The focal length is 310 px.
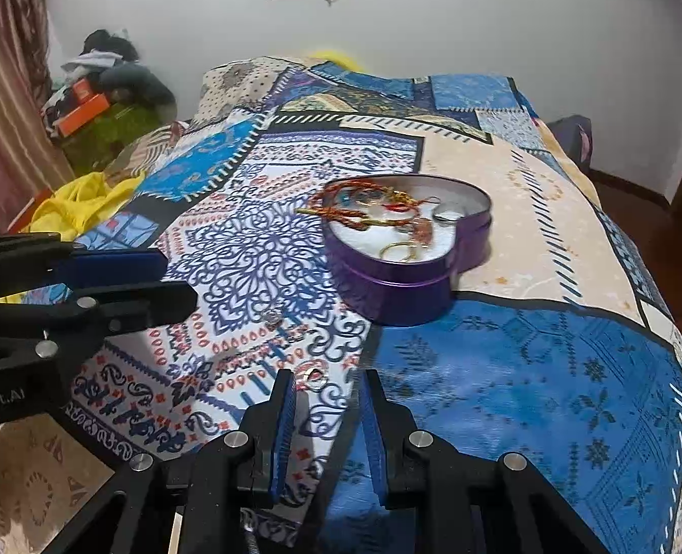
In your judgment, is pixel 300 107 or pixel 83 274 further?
pixel 300 107

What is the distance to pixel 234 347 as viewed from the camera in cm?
14.5

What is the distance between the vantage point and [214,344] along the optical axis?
0.479 feet

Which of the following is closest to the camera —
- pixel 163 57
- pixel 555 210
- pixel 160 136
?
pixel 555 210

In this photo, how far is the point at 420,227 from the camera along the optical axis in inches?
6.17

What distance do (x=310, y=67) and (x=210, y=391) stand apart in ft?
2.467

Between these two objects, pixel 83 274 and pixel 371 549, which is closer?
pixel 371 549

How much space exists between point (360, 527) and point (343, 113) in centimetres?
34.7

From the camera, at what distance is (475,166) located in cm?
24.8

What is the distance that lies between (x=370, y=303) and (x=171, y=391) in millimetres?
102

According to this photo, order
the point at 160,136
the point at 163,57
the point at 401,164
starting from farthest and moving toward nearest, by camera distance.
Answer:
the point at 163,57
the point at 160,136
the point at 401,164

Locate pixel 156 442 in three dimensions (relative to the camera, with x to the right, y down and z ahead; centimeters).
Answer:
(-7.9, 7.0, 10.3)

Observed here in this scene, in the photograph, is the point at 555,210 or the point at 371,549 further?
the point at 555,210

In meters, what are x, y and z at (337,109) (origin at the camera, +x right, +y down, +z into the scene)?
(-0.001, -0.187, 0.314)

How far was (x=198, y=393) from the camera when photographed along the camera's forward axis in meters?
0.125

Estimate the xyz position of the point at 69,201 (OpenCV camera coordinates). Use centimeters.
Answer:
(-55.7, -17.3, 45.3)

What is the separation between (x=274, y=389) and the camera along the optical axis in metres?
0.101

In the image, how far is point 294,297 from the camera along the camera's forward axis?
16.6cm

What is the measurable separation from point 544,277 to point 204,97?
2.419 ft

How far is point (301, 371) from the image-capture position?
5.19 inches

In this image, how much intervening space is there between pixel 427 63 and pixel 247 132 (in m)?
1.206

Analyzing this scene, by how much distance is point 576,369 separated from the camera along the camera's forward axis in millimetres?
103

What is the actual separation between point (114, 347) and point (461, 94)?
73.0cm
